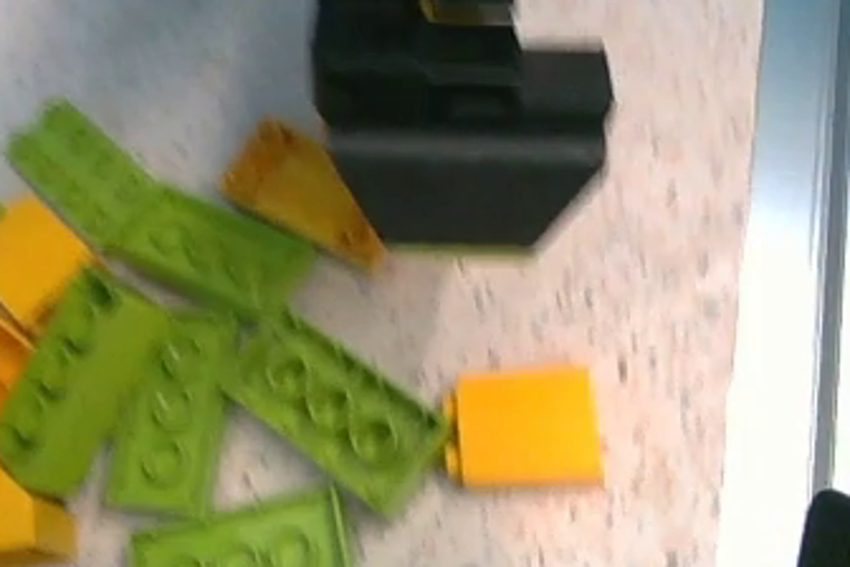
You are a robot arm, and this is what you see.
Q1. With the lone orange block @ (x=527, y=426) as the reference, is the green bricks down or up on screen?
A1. down

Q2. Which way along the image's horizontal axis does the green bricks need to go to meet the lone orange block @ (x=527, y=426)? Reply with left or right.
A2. right

